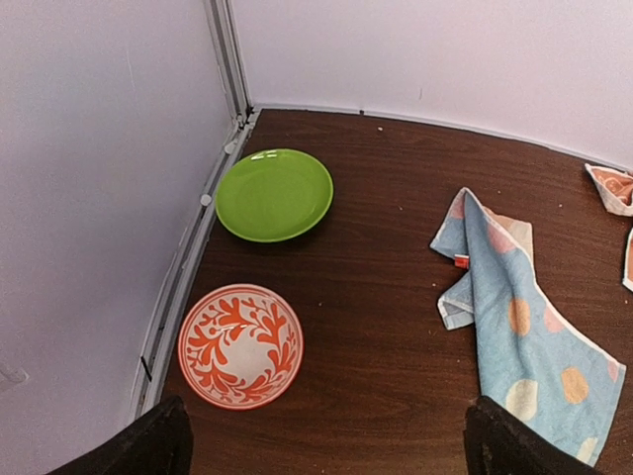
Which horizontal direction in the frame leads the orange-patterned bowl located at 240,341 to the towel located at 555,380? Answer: Right
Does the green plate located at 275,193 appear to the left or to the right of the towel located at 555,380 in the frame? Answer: Left
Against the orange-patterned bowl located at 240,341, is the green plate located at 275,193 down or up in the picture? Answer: Up
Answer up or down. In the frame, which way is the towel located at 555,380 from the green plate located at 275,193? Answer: Down
